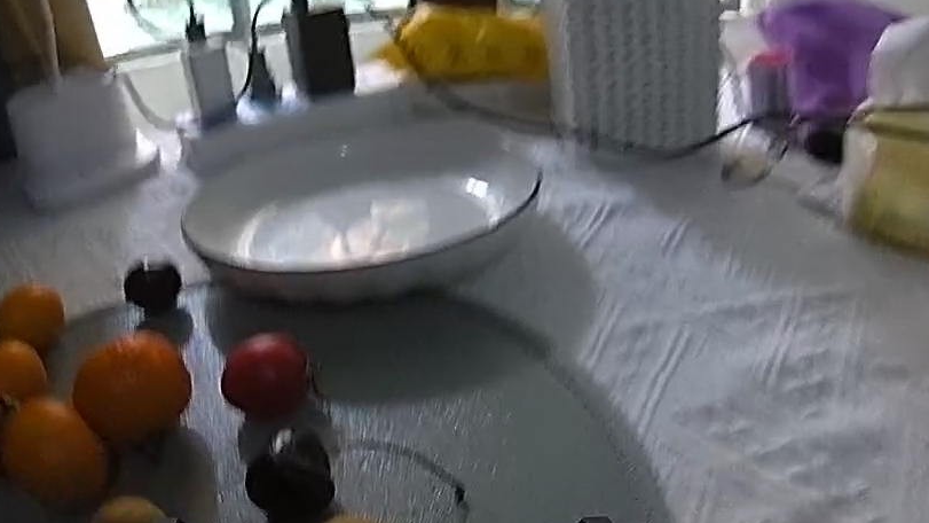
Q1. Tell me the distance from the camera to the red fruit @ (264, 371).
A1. 9.4 in

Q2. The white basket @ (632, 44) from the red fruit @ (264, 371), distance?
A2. 11.0 in

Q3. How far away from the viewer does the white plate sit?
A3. 14.4 in

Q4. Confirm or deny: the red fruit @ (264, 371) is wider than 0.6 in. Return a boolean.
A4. True

